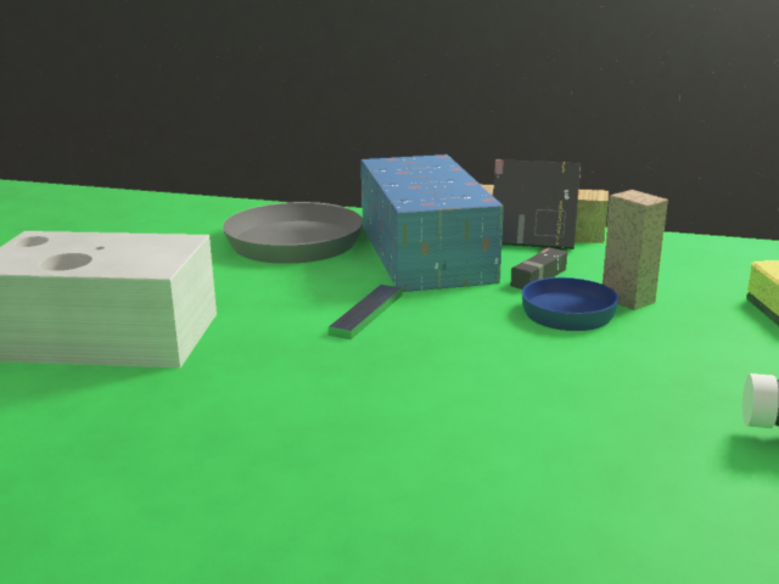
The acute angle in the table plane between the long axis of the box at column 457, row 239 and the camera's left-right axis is 79°.
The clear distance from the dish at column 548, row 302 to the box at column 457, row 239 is 0.040 metres.
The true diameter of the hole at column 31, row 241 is 0.024 metres.
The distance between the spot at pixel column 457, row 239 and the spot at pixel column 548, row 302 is 0.089 metres.
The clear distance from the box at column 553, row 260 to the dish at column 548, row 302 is 0.013 metres.
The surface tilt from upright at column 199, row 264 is 0°.
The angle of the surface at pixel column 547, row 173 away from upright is 27°.
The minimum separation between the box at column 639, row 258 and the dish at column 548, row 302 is 0.007 metres.
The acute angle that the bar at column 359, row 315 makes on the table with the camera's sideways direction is 65°.
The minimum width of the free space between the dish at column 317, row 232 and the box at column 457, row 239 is 0.005 metres.
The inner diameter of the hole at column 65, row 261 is 0.035 metres.
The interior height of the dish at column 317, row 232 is 0.017 metres.
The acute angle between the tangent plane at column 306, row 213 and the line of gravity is 22°.
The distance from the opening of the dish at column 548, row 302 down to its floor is 0.012 metres.
